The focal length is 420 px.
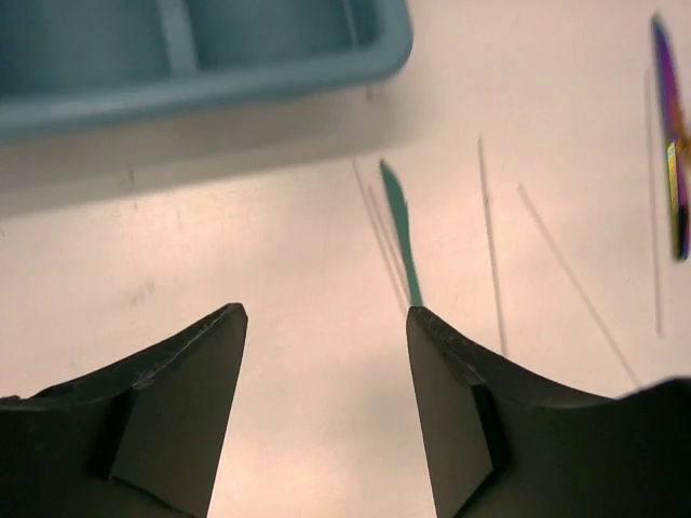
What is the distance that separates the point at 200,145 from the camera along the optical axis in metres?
0.311

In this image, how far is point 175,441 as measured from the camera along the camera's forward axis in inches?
3.52

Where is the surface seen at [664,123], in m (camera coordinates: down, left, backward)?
(-0.123, -0.279, -0.360)

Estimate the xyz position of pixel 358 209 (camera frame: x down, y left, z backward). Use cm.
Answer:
(-4.3, -1.4, -32.4)

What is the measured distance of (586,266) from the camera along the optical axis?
13.68 inches

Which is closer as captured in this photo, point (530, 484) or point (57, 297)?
point (530, 484)

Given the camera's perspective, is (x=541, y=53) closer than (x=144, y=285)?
No

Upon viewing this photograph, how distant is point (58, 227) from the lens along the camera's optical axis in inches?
11.67

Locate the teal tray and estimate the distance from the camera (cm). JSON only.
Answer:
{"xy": [216, 92], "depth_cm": 22.5}

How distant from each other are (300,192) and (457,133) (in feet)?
0.442

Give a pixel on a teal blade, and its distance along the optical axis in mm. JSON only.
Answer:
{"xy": [400, 221], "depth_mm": 328}

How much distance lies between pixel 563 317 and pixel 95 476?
356mm

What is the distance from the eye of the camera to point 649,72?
1.185ft

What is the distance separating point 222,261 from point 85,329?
0.107 metres

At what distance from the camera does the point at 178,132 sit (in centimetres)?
30.9

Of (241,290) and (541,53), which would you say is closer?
(241,290)

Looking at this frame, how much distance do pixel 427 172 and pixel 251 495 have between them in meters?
0.278

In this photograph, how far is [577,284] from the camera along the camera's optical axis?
346 mm

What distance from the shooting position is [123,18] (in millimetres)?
278
